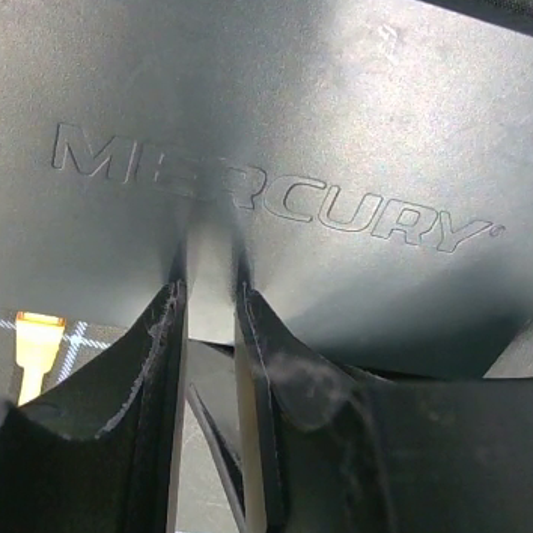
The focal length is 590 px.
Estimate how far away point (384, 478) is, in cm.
3.2
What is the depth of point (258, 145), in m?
0.128
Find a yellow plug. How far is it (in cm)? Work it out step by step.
Location: (38, 330)
Edge pixels: (15, 358), (54, 359)
Size in pixels = sqrt((54 - 15)^2 + (359 - 358)^2) = 39 px
Actual size: about 1.1 cm
Depth = focal length * actual size / size in pixels = 590 * 1.1 / 39 = 16.6 cm
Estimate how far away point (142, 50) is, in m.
0.114
